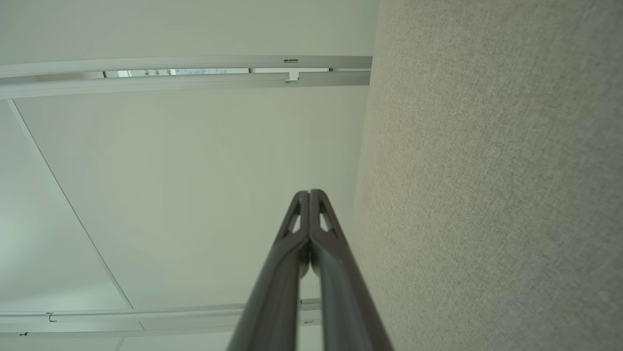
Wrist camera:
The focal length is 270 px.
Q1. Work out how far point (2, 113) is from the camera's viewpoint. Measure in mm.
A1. 672mm.

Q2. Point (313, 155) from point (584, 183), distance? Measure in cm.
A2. 72cm.

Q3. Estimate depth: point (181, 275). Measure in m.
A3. 1.05m.

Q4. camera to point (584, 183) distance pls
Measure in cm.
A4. 12cm.

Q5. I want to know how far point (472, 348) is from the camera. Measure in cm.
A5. 20cm.

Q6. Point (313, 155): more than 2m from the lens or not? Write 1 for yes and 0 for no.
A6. 0

